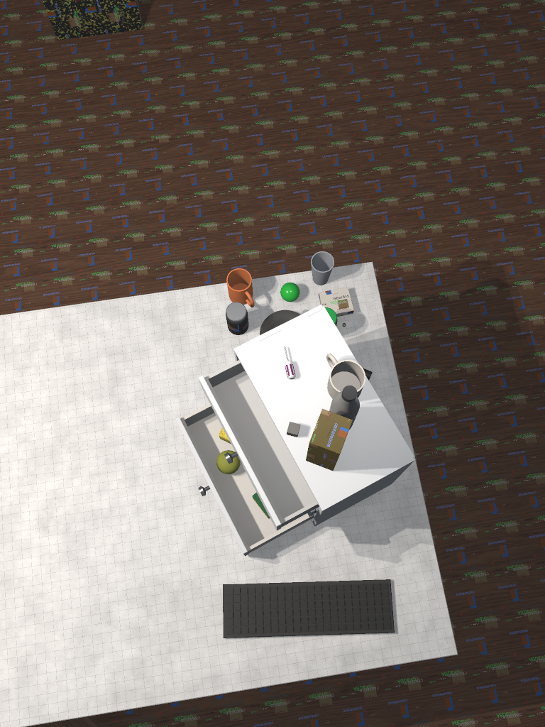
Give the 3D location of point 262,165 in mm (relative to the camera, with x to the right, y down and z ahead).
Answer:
(-45, -859, 3150)

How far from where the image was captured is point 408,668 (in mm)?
2518

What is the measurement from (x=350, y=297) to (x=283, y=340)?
0.453 meters

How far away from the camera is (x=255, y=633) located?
184.0 cm

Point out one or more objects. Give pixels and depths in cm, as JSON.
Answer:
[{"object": "mug", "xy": [344, 375], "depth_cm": 169.5}]

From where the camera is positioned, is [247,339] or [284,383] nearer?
[284,383]

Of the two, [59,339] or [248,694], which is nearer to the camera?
[59,339]

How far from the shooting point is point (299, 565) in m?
1.905

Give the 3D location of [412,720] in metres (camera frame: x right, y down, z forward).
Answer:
(0.475, 1.212, 2.467)

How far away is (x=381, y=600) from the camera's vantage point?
6.112ft

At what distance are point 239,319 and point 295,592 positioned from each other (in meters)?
0.736

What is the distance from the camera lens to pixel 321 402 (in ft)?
5.511

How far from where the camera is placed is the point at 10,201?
3.102 metres

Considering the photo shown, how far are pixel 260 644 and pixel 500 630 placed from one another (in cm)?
111.5

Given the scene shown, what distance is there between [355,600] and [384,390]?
573 mm

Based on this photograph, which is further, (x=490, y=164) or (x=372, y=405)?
(x=490, y=164)

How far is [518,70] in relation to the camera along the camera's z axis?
329.5 centimetres

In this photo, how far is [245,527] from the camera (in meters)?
1.921
